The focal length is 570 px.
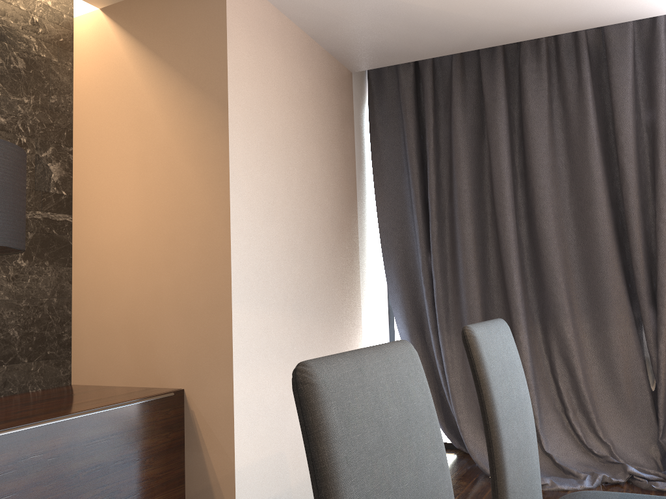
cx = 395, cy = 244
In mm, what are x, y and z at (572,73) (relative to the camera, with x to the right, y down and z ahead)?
(1086, -1049, 3511)

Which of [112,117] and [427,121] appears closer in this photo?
[112,117]

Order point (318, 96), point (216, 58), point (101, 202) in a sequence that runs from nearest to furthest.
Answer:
point (216, 58) → point (101, 202) → point (318, 96)

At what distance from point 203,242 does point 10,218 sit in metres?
0.70

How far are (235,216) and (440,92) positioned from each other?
194 cm

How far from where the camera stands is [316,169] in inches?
124

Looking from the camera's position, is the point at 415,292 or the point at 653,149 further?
the point at 415,292

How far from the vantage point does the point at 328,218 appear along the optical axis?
324 cm

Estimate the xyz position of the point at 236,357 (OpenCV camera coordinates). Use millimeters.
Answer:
(-655, 465, 2348)

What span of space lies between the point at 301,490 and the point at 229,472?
22.6 inches

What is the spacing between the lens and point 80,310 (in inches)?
107

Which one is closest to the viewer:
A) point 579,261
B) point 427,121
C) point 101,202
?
point 101,202

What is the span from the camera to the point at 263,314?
101 inches

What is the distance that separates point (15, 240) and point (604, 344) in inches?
117

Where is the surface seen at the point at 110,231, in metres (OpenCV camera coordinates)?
(-1.33, -0.06, 2.67)

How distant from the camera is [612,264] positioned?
3367 millimetres

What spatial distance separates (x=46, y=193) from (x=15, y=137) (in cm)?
28

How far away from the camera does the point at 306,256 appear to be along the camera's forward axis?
2.97 m

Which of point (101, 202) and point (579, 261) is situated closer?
point (101, 202)

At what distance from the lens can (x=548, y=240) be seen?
3.45m

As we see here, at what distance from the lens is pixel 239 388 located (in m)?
2.35

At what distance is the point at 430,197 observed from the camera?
370cm

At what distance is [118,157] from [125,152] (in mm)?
55
